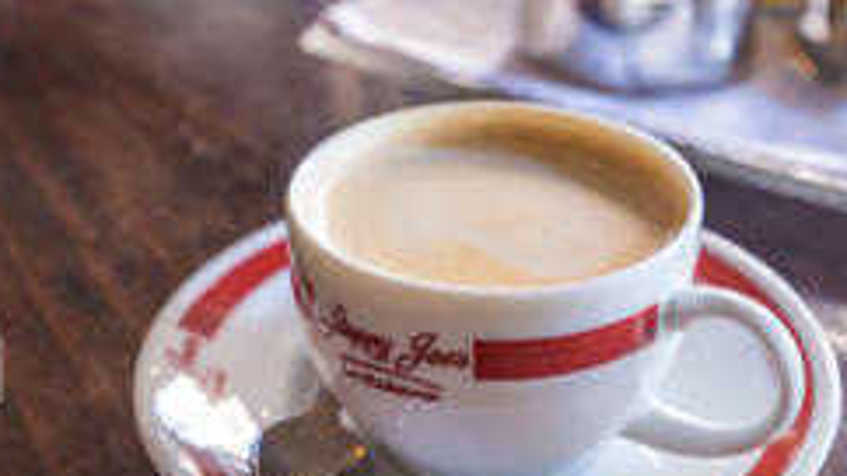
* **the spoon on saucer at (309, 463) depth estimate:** 19.3 in
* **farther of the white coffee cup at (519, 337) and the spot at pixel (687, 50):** the spot at pixel (687, 50)
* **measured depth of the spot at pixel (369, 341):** 19.0 in
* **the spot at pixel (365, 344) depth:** 19.0 in
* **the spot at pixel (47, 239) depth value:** 23.6 in
